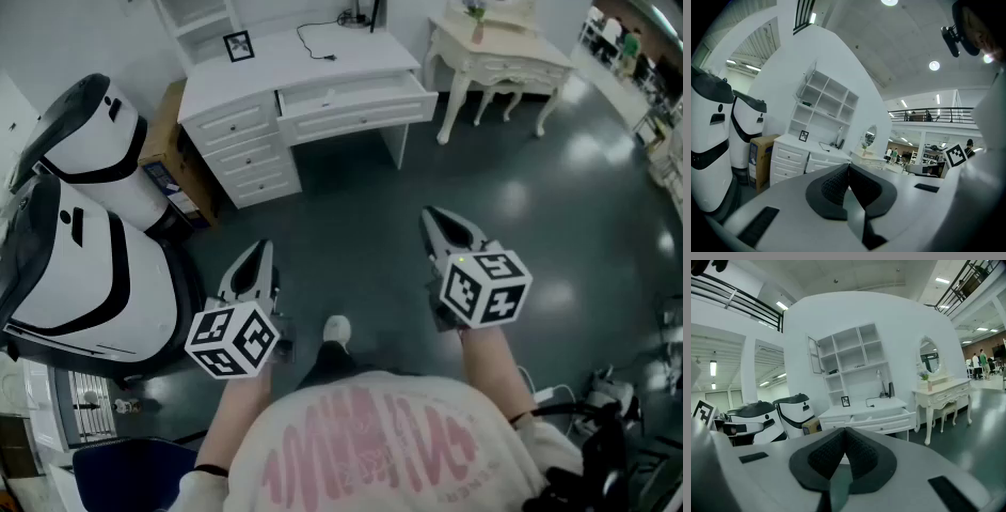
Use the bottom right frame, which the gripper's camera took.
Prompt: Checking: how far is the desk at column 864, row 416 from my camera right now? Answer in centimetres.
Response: 87.9

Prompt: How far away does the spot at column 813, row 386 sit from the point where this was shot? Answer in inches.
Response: 65.8

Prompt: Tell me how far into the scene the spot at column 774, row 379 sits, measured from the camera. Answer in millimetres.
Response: 4085

